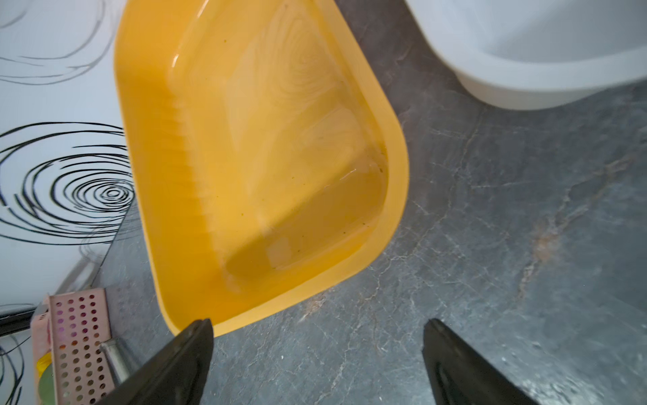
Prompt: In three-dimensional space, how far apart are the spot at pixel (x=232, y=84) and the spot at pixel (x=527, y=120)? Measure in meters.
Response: About 0.266 meters

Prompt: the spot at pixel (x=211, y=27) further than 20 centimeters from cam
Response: Yes

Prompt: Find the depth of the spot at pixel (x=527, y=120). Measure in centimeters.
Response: About 12.7 centimeters

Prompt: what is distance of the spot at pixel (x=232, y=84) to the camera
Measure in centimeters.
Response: About 25.9 centimeters

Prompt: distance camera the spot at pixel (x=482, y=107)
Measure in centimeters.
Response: About 13.8 centimeters

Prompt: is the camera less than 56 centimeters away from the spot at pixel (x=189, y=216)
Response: Yes

